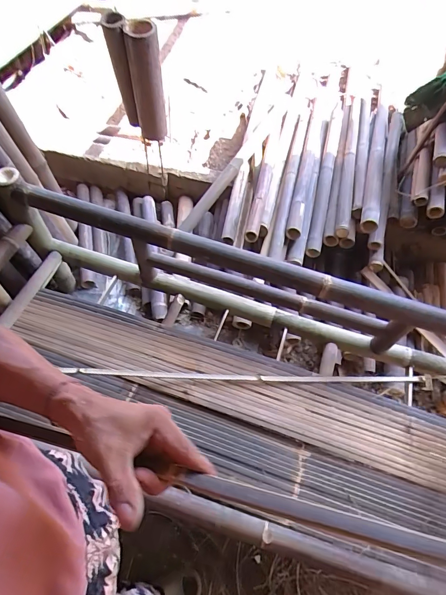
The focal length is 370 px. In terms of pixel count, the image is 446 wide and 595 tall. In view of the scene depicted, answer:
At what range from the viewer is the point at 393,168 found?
5.421 ft

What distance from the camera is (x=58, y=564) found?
0.341 meters

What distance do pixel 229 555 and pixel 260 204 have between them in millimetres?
1236

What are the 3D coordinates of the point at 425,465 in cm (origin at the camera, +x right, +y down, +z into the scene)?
(57.4, 47.8, 104.1)

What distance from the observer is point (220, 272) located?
1.165 metres

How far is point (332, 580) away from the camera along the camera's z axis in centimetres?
112.2

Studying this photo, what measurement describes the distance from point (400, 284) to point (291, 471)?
0.959 m

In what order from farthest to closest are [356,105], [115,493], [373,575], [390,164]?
[356,105]
[390,164]
[373,575]
[115,493]

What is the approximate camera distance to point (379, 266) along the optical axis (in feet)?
4.841

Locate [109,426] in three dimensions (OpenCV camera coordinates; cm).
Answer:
(-9.8, 11.1, 31.4)

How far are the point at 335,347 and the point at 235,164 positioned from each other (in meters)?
0.891

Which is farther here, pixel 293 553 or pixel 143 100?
pixel 143 100

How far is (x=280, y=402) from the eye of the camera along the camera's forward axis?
3.590ft

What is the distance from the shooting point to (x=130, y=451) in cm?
30.4

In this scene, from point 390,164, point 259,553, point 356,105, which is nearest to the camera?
point 259,553

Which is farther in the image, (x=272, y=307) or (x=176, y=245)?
(x=272, y=307)

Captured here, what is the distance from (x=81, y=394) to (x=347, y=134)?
2.185 meters

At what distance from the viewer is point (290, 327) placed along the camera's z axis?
126.1 centimetres

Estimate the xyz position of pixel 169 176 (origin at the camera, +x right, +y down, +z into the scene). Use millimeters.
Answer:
(-250, -568, 1713)

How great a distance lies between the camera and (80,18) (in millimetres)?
1974

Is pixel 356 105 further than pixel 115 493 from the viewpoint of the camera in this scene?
Yes

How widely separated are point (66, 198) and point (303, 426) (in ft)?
3.143

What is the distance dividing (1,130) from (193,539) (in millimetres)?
1445
